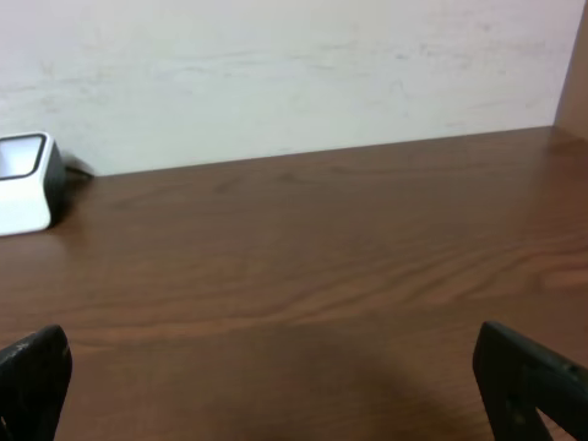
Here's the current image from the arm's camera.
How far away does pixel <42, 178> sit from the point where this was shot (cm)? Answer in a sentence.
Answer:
I'd estimate 43.2 cm.
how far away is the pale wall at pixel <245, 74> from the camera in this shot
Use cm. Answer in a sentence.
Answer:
I'd say 53.3 cm.
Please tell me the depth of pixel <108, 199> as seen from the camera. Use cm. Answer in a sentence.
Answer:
Its depth is about 51.3 cm.
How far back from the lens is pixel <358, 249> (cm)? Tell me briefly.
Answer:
About 40.1 cm from the camera.
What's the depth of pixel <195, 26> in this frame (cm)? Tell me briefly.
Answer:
Around 49.3 cm.
